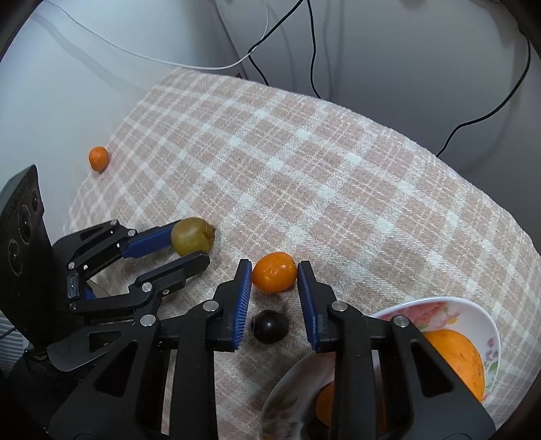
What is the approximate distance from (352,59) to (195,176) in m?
0.291

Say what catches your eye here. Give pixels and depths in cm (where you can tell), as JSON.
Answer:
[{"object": "small orange fruit", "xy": [274, 277], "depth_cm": 12.0}, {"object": "floral bowl", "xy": [487, 325]}, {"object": "table", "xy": [338, 190], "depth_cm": 15.0}, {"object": "dark round fruit", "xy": [271, 326], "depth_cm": 11.2}]

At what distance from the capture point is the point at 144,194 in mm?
195

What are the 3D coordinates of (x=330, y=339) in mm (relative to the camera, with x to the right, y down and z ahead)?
(21, 46, 64)

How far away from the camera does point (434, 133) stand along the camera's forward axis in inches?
9.58

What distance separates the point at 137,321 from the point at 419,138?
415mm

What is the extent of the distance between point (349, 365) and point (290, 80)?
1.508 ft

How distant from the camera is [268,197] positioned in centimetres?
16.0

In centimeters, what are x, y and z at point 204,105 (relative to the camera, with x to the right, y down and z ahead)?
(-8.2, -13.0, 21.7)

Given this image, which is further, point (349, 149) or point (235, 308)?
point (349, 149)

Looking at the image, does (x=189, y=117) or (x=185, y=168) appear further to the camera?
(x=189, y=117)

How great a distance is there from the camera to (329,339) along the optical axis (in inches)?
2.53

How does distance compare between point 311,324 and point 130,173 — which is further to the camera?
point 130,173

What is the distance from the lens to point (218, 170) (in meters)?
0.179

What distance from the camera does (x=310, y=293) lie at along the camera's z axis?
9.0 cm

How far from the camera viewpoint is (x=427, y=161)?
0.139 metres

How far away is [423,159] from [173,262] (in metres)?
0.209

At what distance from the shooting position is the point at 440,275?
0.364 feet
